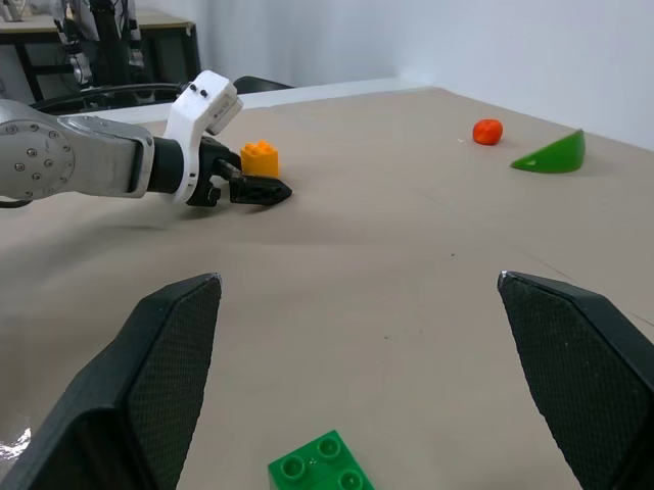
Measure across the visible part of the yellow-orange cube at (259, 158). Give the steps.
Physical size ≈ 3.6 cm
Edges: (242, 160), (277, 158)
Size in the image = √((277 − 242)² + (160 − 158)²) = 35 px
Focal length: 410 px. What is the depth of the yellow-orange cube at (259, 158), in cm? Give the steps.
Depth = focal length × physical size / size in the image = 410 × 3.6 / 35 = 42.2 cm
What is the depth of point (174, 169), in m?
0.342
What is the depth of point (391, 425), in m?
0.204
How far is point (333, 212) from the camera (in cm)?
39.2
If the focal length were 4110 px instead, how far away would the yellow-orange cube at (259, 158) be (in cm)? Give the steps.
Depth = focal length × physical size / size in the image = 4110 × 3.6 / 35 = 422.7 cm
